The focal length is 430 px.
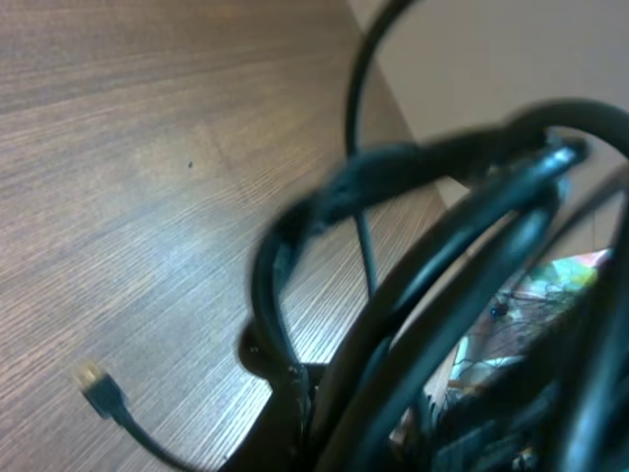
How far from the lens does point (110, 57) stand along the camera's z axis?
1.162 ft

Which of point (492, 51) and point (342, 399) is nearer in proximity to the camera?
point (342, 399)

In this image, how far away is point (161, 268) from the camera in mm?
340

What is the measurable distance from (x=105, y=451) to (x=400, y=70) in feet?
2.356

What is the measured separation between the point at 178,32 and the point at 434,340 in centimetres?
44.3

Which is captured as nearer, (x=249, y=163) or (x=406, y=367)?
(x=406, y=367)

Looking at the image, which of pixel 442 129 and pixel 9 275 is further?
pixel 442 129

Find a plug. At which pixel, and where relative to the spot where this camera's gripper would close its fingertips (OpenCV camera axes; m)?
(93,384), offset (-0.146, 0.064, 0.184)

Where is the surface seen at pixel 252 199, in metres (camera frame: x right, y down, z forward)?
(-0.063, -0.037, 0.437)

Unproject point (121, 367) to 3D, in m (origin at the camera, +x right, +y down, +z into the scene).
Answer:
(-0.134, 0.091, 0.295)

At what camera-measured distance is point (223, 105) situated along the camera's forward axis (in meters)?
0.440

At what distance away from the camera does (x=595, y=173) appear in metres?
0.688

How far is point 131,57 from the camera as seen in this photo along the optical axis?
370mm

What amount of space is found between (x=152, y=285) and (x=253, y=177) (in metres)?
0.165

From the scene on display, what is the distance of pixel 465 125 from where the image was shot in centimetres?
75.3

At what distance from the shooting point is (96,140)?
32.6 centimetres

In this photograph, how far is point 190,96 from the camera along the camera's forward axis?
16.16 inches

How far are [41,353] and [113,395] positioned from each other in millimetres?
54
